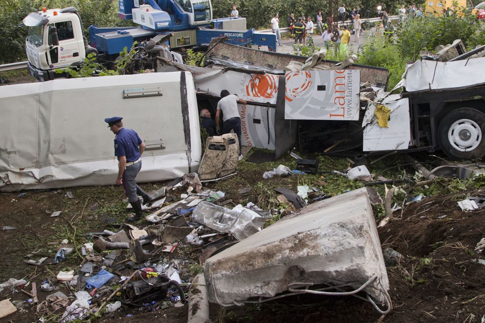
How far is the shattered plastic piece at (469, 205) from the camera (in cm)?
534.0
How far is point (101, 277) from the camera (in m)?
5.398
